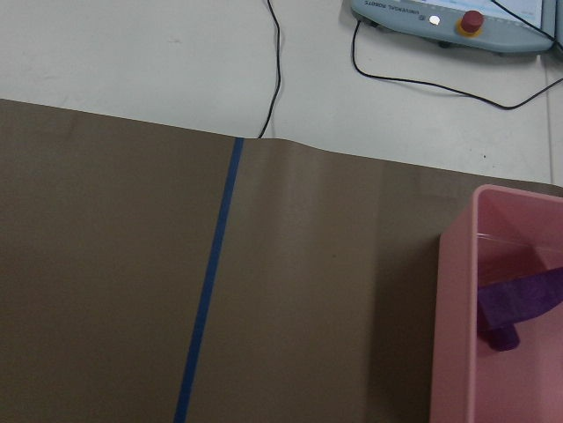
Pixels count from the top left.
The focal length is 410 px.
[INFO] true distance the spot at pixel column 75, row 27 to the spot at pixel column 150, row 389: 56.1 centimetres
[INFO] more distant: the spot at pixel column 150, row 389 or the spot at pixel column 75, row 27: the spot at pixel column 75, row 27
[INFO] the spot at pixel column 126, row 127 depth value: 46.0 centimetres
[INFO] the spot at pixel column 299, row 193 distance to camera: 43.6 centimetres
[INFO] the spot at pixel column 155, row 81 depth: 60.7 centimetres
